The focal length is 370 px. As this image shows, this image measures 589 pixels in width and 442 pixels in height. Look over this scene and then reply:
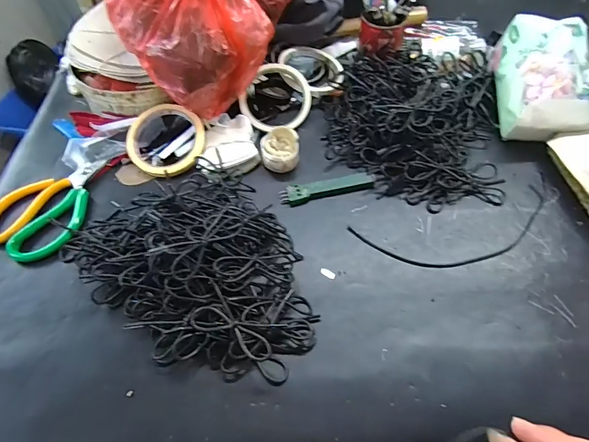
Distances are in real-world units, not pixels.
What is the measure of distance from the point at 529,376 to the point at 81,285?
409mm

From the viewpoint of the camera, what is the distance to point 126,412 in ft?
0.997

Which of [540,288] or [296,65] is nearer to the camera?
[540,288]

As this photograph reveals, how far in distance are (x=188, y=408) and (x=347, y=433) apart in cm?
12.9

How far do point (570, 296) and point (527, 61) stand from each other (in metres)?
0.277

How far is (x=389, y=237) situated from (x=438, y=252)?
50 millimetres

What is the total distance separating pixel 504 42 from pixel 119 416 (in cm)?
60.0

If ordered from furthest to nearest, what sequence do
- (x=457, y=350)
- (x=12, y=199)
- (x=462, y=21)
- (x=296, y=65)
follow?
(x=462, y=21) → (x=296, y=65) → (x=12, y=199) → (x=457, y=350)

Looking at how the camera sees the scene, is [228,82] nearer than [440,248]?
No

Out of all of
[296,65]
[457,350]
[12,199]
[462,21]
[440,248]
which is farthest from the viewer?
[462,21]

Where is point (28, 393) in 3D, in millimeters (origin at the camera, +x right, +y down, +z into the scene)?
(-224, 145, 311)

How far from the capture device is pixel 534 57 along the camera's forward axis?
43.3cm

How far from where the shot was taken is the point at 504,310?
33.8 centimetres

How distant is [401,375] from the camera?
0.310 m

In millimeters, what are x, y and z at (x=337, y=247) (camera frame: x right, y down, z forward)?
(45, 28, 388)

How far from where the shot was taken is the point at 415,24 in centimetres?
57.3

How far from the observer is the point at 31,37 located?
1.542 meters

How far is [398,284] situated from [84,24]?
531mm

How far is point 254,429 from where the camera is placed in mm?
290

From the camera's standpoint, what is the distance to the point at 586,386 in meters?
0.297

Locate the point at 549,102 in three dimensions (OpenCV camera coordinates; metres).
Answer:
(0.282, -0.131, 0.409)

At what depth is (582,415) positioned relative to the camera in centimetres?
28.3

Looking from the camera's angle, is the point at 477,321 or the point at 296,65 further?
the point at 296,65
